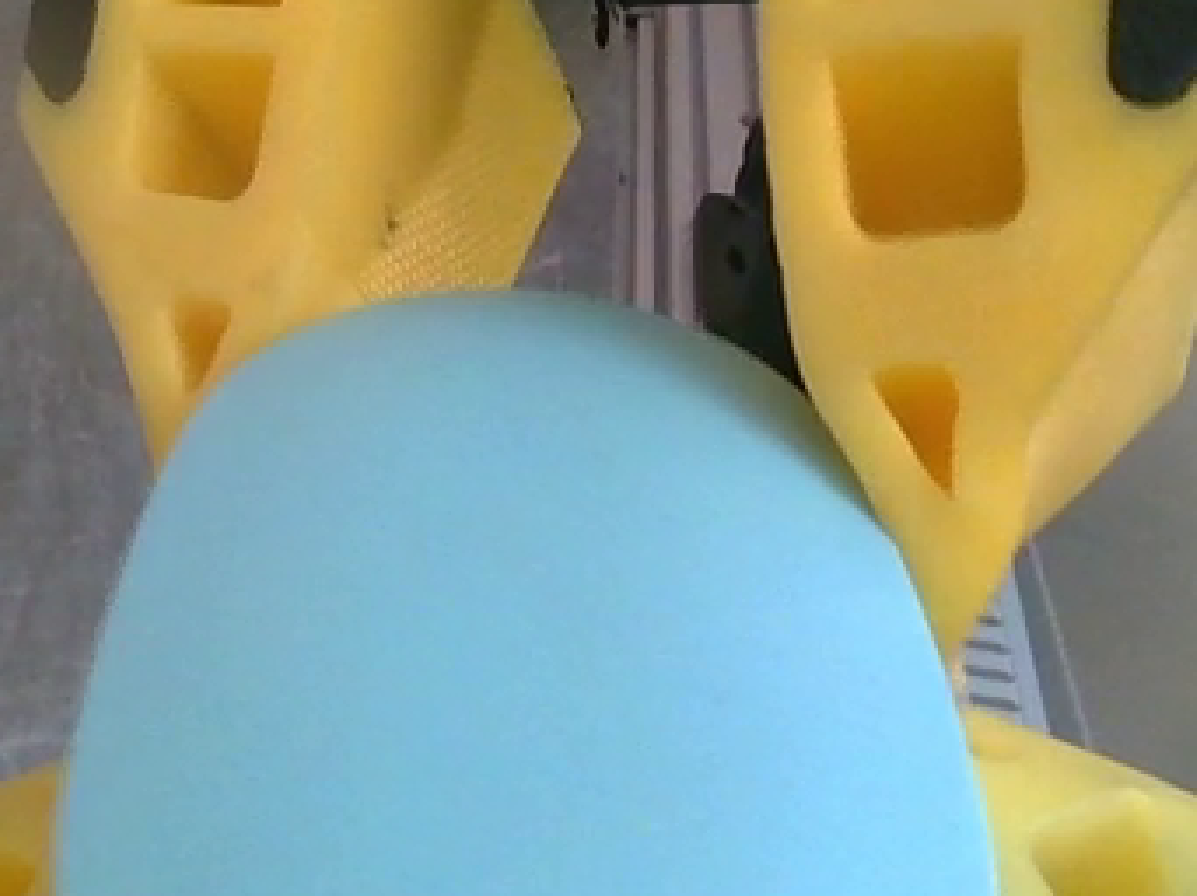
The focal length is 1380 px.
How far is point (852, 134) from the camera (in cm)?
8.2
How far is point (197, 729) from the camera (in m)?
0.065
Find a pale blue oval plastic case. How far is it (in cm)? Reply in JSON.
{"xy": [523, 754], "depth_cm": 6.4}
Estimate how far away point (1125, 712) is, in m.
0.475
